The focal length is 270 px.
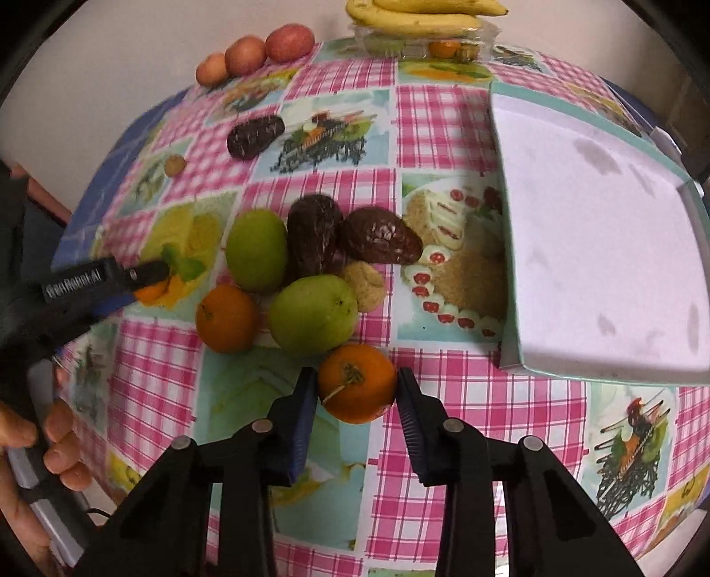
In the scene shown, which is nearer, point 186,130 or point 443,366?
point 443,366

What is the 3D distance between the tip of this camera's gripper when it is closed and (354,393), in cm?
2.6

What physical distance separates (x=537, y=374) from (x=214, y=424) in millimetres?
180

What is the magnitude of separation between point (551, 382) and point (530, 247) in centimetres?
8.0

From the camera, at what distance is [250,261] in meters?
0.138

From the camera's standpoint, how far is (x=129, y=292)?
136 millimetres

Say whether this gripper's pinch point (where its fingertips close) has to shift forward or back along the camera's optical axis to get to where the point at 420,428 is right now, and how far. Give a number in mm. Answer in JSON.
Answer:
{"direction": "back", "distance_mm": 53}

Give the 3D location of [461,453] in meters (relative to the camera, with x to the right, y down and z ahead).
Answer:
(0.029, 0.041, 0.062)

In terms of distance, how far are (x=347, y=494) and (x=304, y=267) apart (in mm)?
124

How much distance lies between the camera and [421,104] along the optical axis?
192 mm

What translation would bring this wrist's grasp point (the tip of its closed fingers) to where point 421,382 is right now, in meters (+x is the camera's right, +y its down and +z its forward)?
(0.033, 0.003, 0.003)

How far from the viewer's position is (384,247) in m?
0.133

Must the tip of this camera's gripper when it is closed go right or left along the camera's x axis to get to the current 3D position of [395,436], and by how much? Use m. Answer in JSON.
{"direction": "right", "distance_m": 0.020}

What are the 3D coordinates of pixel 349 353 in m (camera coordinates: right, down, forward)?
(-0.002, 0.020, 0.112)

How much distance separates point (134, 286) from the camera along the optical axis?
0.138m

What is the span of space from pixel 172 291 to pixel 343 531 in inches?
8.11

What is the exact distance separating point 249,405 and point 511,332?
0.145 metres

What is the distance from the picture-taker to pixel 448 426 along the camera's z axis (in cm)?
7.4

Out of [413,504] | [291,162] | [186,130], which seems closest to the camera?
[413,504]

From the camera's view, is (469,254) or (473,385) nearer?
(473,385)

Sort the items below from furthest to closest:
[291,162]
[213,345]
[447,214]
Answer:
[291,162]
[447,214]
[213,345]

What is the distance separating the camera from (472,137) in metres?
0.173

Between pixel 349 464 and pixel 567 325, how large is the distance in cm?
14.4

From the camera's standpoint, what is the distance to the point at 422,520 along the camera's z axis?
10.6cm

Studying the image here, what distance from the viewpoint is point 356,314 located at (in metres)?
0.116

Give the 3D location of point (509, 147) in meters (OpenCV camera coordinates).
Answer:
(0.121, -0.122, 0.159)
